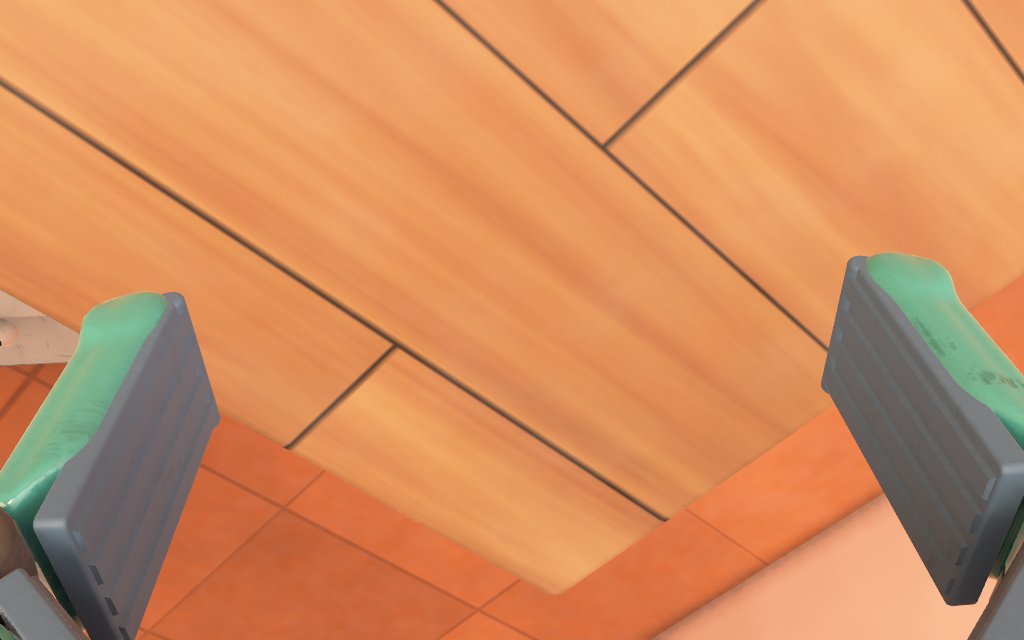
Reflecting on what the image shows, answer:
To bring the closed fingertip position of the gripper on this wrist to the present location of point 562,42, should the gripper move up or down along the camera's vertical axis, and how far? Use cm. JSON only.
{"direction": "up", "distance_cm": 7.3}

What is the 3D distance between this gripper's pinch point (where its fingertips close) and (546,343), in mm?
147

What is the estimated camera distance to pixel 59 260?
256mm

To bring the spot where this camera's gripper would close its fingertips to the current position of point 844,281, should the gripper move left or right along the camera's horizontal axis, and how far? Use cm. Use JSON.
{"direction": "right", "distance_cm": 4.8}

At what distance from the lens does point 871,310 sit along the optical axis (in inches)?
4.80

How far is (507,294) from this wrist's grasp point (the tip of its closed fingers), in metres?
0.136

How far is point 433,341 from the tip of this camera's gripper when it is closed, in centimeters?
14.7

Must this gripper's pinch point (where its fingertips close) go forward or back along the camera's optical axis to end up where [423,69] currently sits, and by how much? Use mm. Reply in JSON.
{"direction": "forward", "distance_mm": 92}

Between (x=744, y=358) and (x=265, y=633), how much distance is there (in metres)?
1.442

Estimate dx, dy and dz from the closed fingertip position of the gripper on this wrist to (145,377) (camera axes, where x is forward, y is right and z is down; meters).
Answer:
(-0.022, -0.048, 0.005)

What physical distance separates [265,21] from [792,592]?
141.5cm

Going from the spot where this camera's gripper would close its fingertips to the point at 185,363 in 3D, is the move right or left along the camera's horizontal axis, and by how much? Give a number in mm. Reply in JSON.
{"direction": "left", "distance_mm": 48}

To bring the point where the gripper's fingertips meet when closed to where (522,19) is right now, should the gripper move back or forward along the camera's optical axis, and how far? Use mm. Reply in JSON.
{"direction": "forward", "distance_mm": 86}

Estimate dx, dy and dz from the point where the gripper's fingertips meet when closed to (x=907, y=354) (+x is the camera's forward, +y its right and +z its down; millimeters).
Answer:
(-23, 49, 2)

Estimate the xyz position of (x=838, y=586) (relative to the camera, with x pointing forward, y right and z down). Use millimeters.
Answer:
(1376, 507, 414)

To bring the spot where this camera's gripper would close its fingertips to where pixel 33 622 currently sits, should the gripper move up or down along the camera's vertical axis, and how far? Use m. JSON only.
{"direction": "down", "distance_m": 0.026}

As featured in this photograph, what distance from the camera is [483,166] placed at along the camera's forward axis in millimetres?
246

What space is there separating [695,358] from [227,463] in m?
1.127

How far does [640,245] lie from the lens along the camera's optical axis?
0.865 ft

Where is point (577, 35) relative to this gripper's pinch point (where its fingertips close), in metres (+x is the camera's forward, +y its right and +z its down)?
(0.089, 0.016, -0.075)
